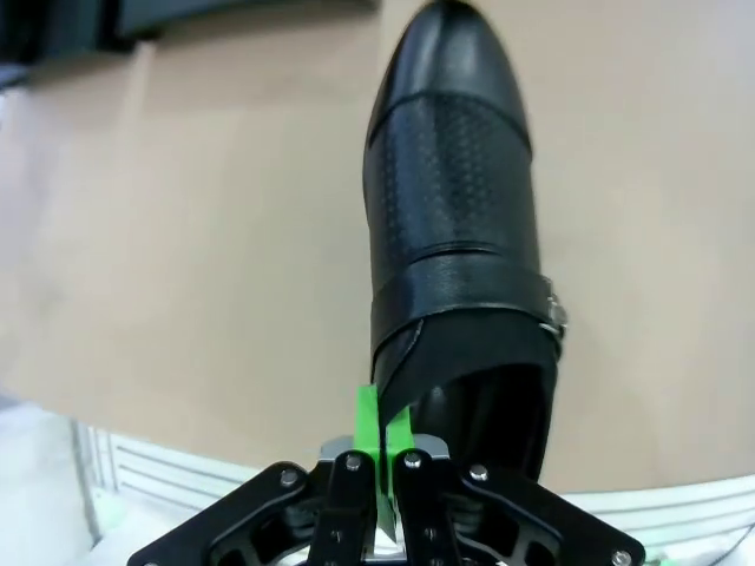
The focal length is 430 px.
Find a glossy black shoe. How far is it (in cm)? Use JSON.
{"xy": [467, 330], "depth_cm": 12.5}
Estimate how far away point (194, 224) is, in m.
0.324
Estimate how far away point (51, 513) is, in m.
1.133
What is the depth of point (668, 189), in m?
0.263
